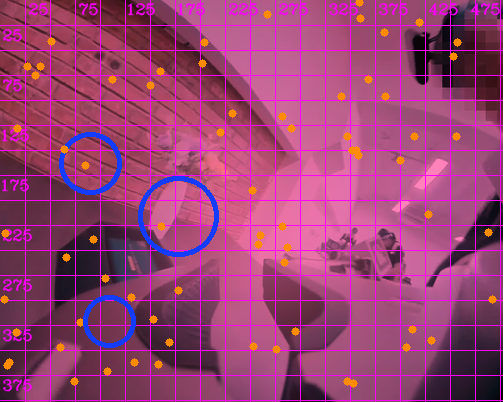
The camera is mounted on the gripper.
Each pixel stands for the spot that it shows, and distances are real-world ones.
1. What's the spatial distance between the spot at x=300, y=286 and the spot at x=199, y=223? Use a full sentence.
Between the spot at x=300, y=286 and the spot at x=199, y=223, the distance is 75.2 centimeters.
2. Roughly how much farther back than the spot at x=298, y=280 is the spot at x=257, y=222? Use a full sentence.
Relative to the spot at x=298, y=280, the spot at x=257, y=222 is further back by 94.0 centimeters.
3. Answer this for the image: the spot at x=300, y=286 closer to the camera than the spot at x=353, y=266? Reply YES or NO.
YES.
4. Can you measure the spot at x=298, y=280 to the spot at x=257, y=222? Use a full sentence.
The Euclidean distance from the spot at x=298, y=280 to the spot at x=257, y=222 measures 94.6 centimeters.
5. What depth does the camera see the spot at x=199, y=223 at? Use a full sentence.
The distance between the lens and the spot at x=199, y=223 is 75.6 centimeters.
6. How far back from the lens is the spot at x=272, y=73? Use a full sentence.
From the lens, the spot at x=272, y=73 is about 52.2 centimeters away.
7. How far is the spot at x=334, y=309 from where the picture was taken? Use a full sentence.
The distance from the camera to the spot at x=334, y=309 is 5.1 centimeters.
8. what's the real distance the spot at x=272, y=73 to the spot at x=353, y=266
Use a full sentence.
Going straight from the spot at x=272, y=73 to the spot at x=353, y=266 covers 75.4 centimeters.
